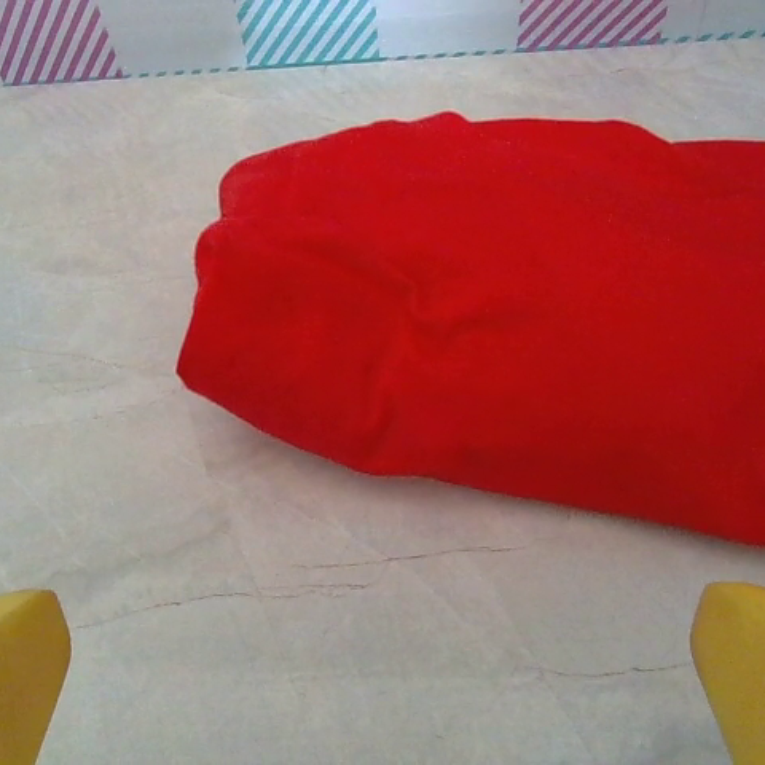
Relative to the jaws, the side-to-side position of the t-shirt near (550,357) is forty-five millimetres to the right.
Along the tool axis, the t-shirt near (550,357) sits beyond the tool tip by eighty-one millimetres.
